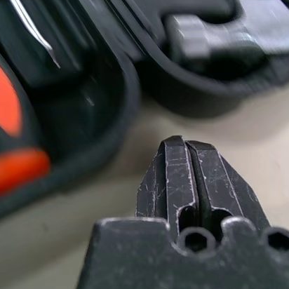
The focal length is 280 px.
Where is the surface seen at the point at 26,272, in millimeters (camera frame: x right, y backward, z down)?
(-36, -88, 40)

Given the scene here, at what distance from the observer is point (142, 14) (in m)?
0.11

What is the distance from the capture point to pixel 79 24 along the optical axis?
0.338 feet

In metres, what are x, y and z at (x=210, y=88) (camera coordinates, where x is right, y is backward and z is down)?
(0.024, -0.096, -0.020)

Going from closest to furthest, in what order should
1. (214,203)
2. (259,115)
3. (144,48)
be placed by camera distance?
1. (214,203)
2. (144,48)
3. (259,115)

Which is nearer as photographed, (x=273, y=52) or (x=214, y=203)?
(x=214, y=203)

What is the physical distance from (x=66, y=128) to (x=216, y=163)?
5.1 cm

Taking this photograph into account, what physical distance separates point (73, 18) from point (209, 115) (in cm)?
6.5

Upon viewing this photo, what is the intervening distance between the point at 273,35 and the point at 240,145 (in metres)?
0.05

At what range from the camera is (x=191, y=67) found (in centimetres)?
10.6

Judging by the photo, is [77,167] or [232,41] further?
[232,41]

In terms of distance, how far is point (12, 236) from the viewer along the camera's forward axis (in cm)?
9.3

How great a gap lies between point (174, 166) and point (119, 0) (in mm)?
72

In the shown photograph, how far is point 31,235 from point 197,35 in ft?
0.31

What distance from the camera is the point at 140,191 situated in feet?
0.24

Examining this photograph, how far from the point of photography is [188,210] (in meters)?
0.06

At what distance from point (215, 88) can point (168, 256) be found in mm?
68

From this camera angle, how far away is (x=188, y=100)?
0.343 feet

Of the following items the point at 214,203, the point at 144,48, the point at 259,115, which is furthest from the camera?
the point at 259,115

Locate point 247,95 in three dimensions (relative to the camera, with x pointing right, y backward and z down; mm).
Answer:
(38, -100, -18)

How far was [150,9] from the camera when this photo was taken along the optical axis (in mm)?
110

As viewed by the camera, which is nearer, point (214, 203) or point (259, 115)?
point (214, 203)

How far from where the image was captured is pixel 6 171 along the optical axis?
0.242 ft
